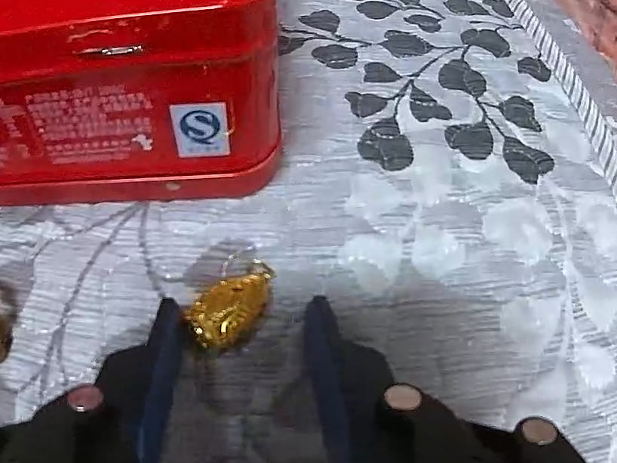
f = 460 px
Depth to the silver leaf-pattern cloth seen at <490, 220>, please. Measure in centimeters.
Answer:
14 centimeters
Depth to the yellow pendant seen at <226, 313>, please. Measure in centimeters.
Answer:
12 centimeters
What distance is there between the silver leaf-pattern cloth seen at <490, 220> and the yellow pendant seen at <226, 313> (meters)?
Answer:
0.09 meters
